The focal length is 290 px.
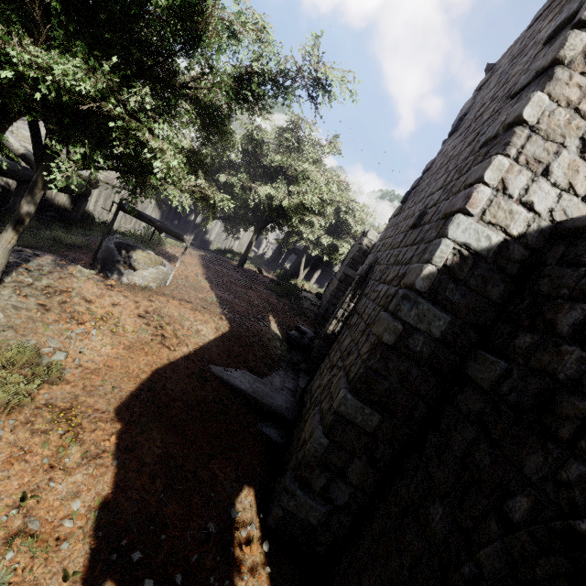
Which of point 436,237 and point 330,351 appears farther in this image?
point 330,351

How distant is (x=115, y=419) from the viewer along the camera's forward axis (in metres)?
4.54

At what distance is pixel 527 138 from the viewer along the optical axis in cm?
374

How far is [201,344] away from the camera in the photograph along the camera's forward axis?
6.98m

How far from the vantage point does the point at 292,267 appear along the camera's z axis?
29062 millimetres

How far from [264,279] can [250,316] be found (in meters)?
6.88

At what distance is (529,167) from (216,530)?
6.29 metres

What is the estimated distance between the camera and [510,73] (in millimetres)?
5402

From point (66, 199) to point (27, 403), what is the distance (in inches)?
543

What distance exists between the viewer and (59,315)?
18.4ft

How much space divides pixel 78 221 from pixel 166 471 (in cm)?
1256

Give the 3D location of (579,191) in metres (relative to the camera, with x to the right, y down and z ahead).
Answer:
(3.66, -1.29, 3.75)

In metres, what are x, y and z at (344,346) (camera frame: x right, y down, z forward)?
(1.06, 1.10, 6.00)

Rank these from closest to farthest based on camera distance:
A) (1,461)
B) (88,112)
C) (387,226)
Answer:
(1,461), (88,112), (387,226)

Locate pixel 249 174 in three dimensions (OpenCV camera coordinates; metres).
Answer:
(-2.37, -6.47, 15.99)

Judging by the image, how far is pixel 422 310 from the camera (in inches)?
158

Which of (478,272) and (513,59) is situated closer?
(478,272)

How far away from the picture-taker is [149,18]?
3.55m

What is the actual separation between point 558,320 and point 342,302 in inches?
245

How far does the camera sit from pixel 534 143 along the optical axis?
3740 mm

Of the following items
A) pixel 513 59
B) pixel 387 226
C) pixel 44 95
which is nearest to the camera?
pixel 44 95

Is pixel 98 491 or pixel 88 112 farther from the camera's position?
pixel 88 112

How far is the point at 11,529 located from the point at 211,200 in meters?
5.94
